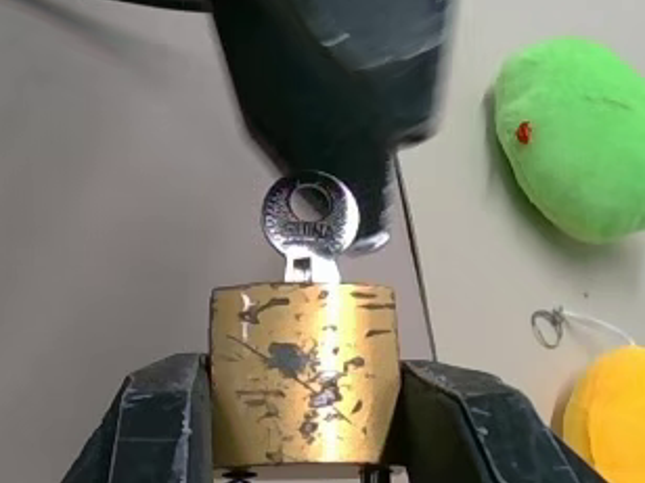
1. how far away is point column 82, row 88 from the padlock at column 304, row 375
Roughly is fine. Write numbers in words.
One hundred ninety-five millimetres.
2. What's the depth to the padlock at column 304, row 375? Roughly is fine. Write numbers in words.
Ninety-eight millimetres.
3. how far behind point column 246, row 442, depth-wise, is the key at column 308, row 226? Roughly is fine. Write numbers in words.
Twenty millimetres.
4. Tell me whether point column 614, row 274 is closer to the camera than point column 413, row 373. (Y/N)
N.
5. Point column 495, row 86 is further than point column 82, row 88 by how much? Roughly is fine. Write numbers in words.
One hundred twenty-seven millimetres.
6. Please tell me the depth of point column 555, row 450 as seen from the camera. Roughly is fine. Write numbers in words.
Seventy-five millimetres.
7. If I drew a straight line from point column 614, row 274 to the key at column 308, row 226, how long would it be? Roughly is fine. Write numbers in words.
Three hundred six millimetres.
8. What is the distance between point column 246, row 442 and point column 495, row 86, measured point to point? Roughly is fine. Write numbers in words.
Three hundred twenty-three millimetres.
